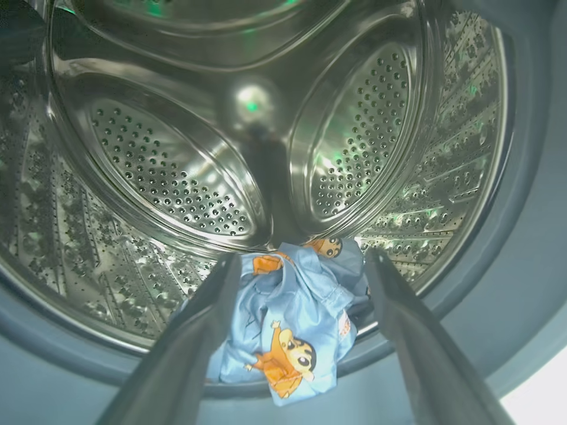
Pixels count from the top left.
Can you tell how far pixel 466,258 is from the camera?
0.168 m
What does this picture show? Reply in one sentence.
Two dark gripper fingers are positioned around a crumpled light blue piece of clothing with cartoon characters on it, at the front of a shiny metal washing machine drum.
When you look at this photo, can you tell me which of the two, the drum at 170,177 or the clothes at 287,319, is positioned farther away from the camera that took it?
The drum
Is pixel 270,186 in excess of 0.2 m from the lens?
Yes
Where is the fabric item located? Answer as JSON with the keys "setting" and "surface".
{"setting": "inside the opening of a front-loading laundry machine", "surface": "the bottom front edge of the metal drum"}
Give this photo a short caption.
Blue cartoon-print garment in a washer drum
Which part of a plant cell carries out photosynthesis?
The chloroplast
